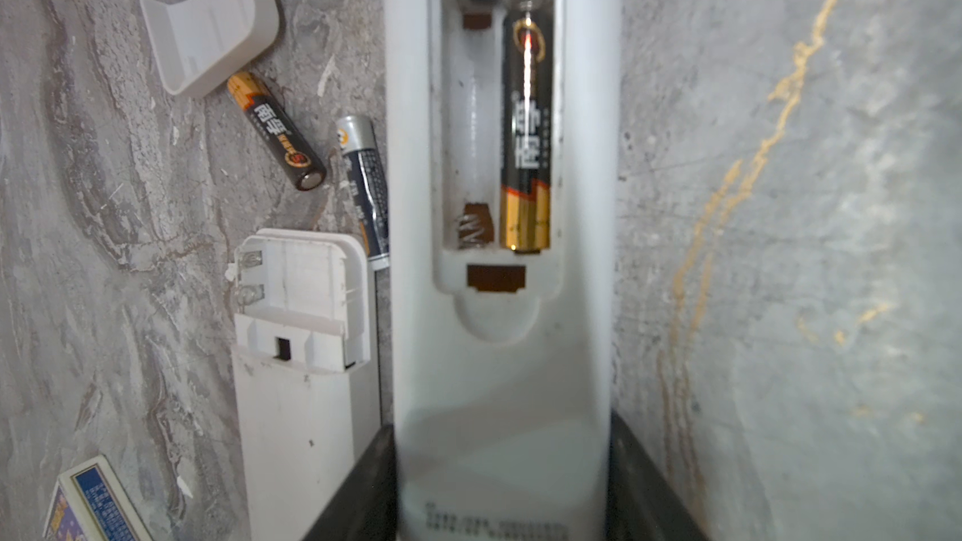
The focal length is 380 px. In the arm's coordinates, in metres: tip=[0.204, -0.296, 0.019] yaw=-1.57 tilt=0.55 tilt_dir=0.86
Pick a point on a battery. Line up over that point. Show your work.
Battery: at (531, 0)
Spot straight below the gripper: (495, 446)
Error right in the picture ≈ 0.011 m
Error up in the picture ≈ 0.093 m
Picture right, in the arm's axes = (cos(yaw), sin(yaw)) = (cos(-1.57), sin(-1.57)) = (0.001, -1.000)
Picture up, in the arm's axes = (-sin(yaw), cos(yaw)) = (1.000, 0.001)
Move = error right × picture right + error up × picture up = 0.011 × (0.001, -1.000) + 0.093 × (1.000, 0.001) = (0.093, -0.011) m
New position = tip + move = (0.204, -0.296) + (0.093, -0.011) = (0.297, -0.307) m
Distance to move = √(0.093² + (-0.011)²) = 0.094 m
Lined up to begin with (within 0.02 m)? 0.094 ≥ 0.02, so no
